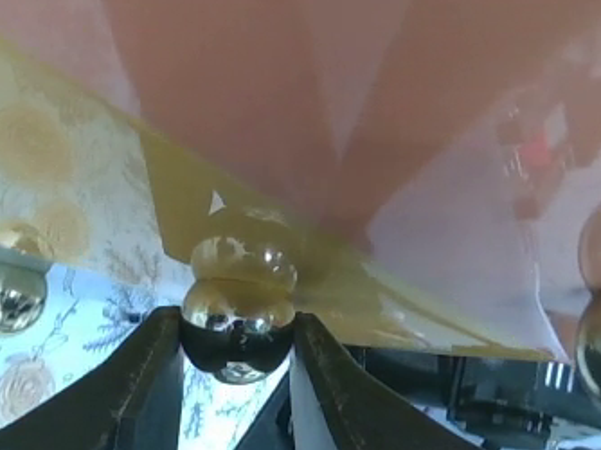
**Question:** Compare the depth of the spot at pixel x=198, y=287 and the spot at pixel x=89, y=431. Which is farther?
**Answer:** The spot at pixel x=198, y=287 is the farther one.

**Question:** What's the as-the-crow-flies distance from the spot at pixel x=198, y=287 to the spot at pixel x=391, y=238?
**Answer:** That's roughly 4.0 centimetres.

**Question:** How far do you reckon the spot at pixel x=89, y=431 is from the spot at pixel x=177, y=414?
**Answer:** Best guess: 4.9 centimetres.

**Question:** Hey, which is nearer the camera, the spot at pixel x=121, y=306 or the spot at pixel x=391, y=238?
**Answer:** The spot at pixel x=391, y=238.

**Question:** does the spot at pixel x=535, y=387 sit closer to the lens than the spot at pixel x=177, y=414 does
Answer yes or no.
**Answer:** no

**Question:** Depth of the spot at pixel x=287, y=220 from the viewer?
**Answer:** 11.3 centimetres or so.

